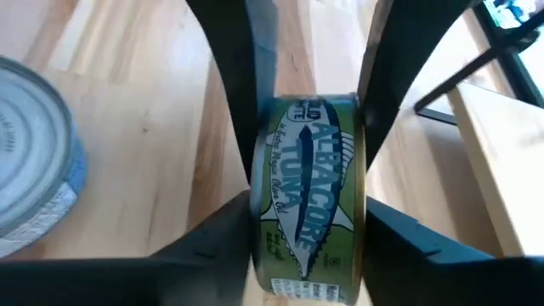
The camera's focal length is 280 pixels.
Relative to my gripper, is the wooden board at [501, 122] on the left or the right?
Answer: Relative to the gripper, the wooden board at [501, 122] is on the right.
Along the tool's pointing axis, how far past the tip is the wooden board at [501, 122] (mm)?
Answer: Only counting the approach direction, the wooden board at [501, 122] is forward of the fingertip plane by 137 millimetres.
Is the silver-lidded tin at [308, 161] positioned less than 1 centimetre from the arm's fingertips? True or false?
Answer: false
